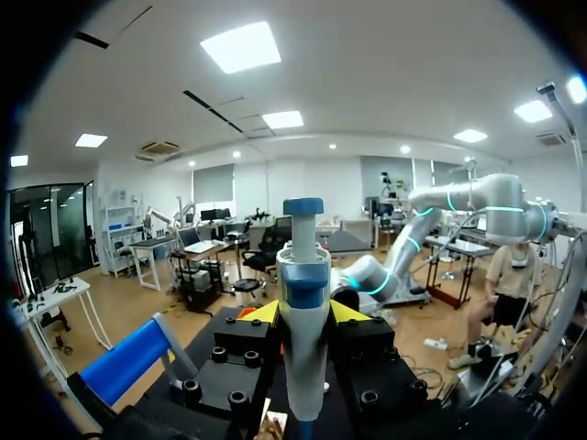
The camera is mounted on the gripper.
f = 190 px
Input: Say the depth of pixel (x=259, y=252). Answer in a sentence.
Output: Measured from the camera, pixel (x=259, y=252) is 244.3 cm away.
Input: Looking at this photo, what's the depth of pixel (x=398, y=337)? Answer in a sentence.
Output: Pixel (x=398, y=337) appears at a camera distance of 147.5 cm.
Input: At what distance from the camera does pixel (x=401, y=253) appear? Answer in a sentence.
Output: The camera sees pixel (x=401, y=253) at a depth of 62.6 cm.
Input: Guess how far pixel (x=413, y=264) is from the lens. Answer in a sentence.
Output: The depth of pixel (x=413, y=264) is 341.9 cm.
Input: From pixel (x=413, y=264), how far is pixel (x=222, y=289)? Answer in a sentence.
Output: The distance separating pixel (x=413, y=264) and pixel (x=222, y=289) is roughly 347.0 cm.
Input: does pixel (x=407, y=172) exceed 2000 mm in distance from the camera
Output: Yes.
